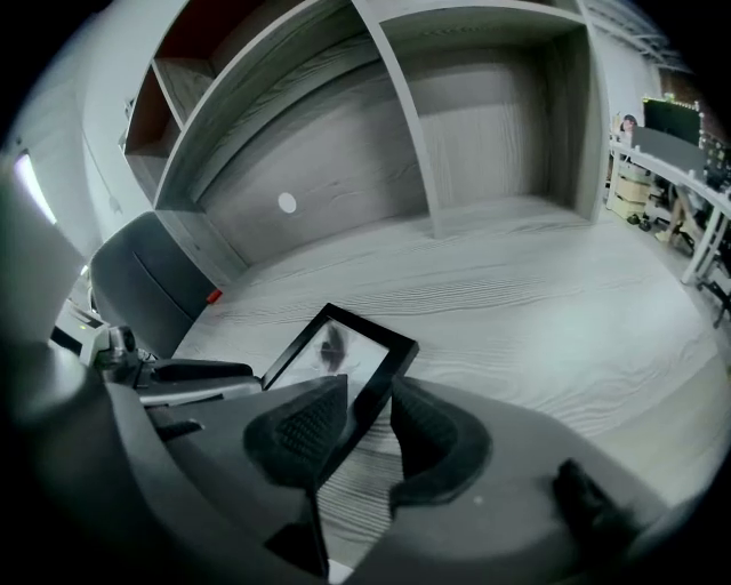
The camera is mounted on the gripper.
The camera's distance to point column 248, row 299 comes out to 328 millimeters.
Point column 463, row 248 lies at a distance from point column 484, row 391 of about 162 millimeters.
Point column 484, row 391 has a depth from the camera of 93 millimeters.
Of the pair point column 457, row 366 and point column 360, row 333, the one farther out is point column 360, row 333.
